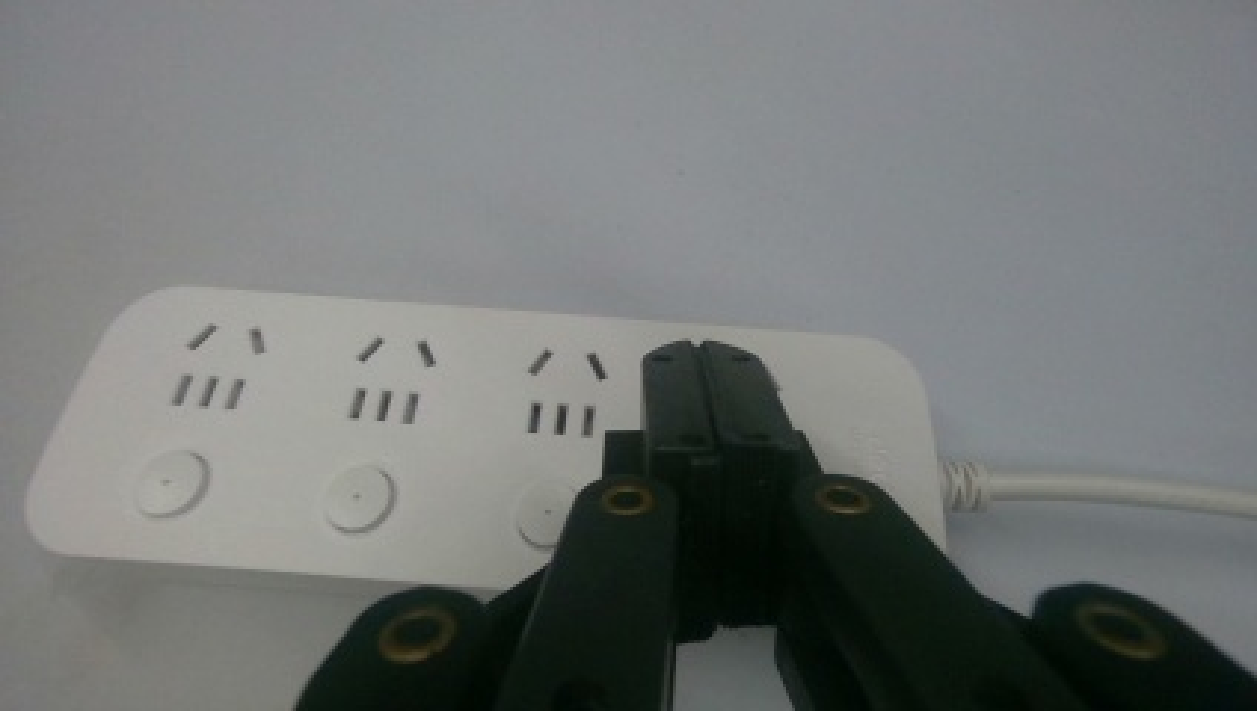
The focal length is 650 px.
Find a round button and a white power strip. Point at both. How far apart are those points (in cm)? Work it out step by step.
Round button: pixel (360, 499), depth ≈ 13.9 cm
White power strip: pixel (342, 436), depth ≈ 14.6 cm
Offset in the image plane ≈ 1.4 cm
Depth offset = 14.6 - 13.9 = 0.7 cm
Straight-line distance = √(offset in the image plane² + depth offset²) = √(1.4² + 0.7²) = 1.6 cm
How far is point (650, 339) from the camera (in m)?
0.160
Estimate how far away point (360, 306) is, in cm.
16.1
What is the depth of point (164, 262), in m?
0.201
